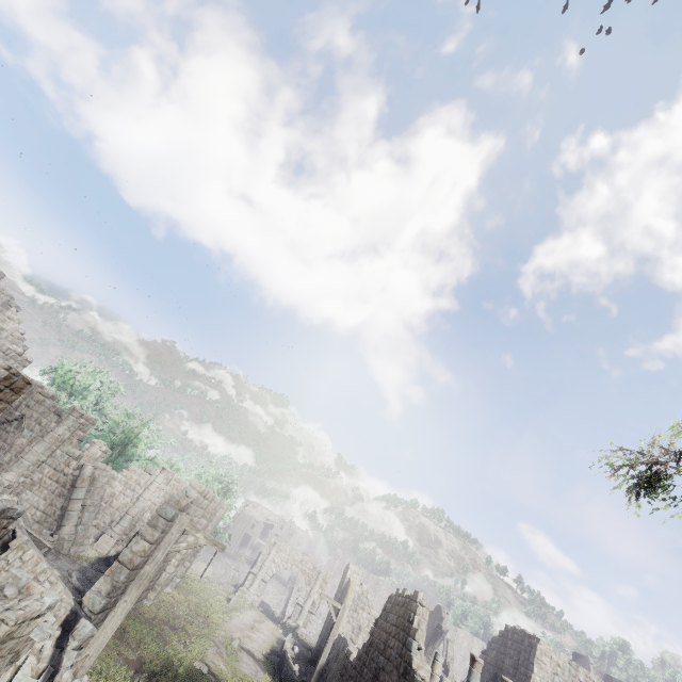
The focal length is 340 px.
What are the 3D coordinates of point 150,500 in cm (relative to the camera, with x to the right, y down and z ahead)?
(-1367, 1145, 2450)

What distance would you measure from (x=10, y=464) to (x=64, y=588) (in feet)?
43.2

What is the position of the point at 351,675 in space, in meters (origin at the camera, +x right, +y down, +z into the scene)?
(0.54, 17.73, 18.09)

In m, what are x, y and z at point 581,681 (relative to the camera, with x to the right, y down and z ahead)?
(14.15, 20.05, 20.08)

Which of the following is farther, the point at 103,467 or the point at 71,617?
the point at 103,467

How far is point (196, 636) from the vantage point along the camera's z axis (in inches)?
697

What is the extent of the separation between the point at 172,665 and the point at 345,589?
18384mm

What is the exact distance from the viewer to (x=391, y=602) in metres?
18.3

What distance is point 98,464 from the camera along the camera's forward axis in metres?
20.6

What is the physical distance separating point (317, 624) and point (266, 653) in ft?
139

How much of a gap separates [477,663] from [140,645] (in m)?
13.9

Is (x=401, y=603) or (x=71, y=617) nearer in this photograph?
(x=71, y=617)

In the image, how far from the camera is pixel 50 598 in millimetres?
7676

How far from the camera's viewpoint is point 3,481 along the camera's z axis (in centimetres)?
1886

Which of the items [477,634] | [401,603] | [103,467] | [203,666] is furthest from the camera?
[477,634]

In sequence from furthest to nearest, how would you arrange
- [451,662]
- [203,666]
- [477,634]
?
[477,634] → [451,662] → [203,666]

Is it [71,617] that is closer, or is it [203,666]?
[71,617]

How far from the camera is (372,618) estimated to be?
2758cm

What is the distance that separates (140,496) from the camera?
24.3m

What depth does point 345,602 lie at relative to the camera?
2673cm

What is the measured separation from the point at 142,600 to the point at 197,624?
3.93m

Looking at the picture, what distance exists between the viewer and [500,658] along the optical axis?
22.6 meters

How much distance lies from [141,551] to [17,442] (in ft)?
45.2
